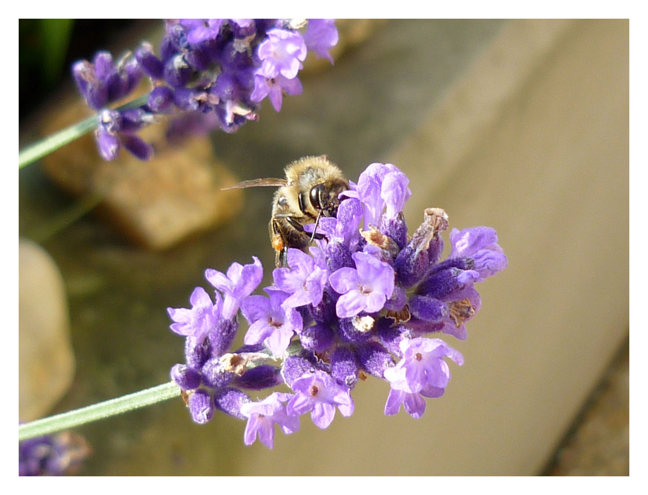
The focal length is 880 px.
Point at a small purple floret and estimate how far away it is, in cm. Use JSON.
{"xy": [419, 374], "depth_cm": 10.5}
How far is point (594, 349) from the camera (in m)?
0.267
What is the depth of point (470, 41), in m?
0.226
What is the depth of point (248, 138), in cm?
22.2
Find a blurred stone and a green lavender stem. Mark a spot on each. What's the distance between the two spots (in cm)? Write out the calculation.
Blurred stone: at (145, 185), depth: about 21.2 cm
Green lavender stem: at (97, 411), depth: about 11.5 cm
Difference across the image: about 3.9 cm
Depth difference = 21.2 - 11.5 = 9.7 cm
Straight-line distance = sqrt(difference across the image^2 + depth difference^2) = sqrt(3.9^2 + 9.7^2) = 10.5 cm
